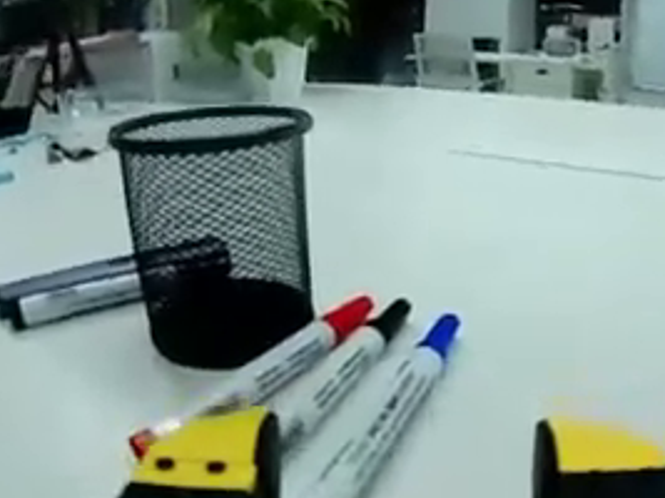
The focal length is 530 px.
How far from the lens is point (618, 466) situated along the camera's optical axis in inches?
3.05

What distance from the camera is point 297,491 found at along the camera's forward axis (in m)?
0.154

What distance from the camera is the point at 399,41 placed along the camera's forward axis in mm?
5742

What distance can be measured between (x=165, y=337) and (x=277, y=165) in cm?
9.1

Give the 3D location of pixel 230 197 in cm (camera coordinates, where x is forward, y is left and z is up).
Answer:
(19.3, 3.8, 1.8)

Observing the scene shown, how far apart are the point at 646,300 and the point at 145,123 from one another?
270 millimetres

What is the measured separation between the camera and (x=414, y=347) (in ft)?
0.685

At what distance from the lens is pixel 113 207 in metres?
0.435

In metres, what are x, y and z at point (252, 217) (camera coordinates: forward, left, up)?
(0.200, 0.031, 0.011)

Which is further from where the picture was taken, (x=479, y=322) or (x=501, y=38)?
(x=501, y=38)

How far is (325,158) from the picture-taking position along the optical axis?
1.920ft

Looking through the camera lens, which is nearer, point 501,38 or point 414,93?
point 414,93

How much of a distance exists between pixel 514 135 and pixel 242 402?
593 millimetres

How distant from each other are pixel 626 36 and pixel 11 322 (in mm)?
1361

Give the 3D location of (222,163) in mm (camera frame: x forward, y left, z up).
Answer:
(185, 40, 30)

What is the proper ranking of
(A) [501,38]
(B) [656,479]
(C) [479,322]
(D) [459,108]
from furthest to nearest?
(A) [501,38]
(D) [459,108]
(C) [479,322]
(B) [656,479]

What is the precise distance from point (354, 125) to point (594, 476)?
29.47 inches

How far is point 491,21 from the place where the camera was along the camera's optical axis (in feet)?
17.321

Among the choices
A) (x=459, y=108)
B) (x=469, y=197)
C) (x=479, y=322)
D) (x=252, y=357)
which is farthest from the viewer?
(x=459, y=108)

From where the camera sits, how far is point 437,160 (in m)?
0.558

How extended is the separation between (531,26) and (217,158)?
6312 mm

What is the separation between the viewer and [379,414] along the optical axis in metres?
0.171

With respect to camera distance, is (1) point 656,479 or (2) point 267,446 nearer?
(1) point 656,479
